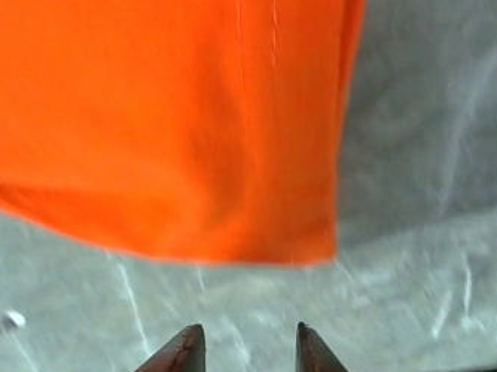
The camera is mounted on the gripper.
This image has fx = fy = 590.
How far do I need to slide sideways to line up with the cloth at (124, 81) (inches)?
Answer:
It's 0.9 in to the left.
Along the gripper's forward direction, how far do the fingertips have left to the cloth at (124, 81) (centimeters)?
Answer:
Looks like 1.8 cm.
